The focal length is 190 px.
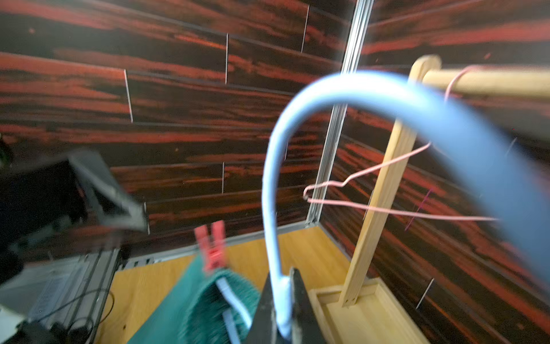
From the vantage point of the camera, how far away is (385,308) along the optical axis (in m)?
0.541

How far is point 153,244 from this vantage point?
0.647m

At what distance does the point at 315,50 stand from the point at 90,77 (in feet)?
1.951

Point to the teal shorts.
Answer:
(178, 297)

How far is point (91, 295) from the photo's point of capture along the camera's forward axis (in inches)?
18.74

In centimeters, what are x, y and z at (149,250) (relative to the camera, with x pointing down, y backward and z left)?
(25.1, -64.9, 43.7)

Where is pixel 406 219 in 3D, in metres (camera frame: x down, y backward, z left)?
(0.127, -0.534, -0.353)

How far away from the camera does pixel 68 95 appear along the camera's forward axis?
0.425 metres

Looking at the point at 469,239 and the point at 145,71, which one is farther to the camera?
the point at 145,71

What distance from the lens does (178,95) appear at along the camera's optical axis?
20.11 inches

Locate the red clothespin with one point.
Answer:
[213,249]

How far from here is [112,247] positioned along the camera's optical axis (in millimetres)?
593

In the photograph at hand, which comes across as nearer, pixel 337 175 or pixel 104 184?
pixel 104 184

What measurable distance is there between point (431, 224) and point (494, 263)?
117 millimetres

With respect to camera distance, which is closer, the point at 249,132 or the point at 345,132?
the point at 249,132

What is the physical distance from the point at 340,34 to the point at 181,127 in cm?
57.2

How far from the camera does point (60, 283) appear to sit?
0.491 m

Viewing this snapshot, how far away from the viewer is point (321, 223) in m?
0.884

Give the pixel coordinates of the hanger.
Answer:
(267, 194)

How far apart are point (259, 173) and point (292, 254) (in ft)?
0.977
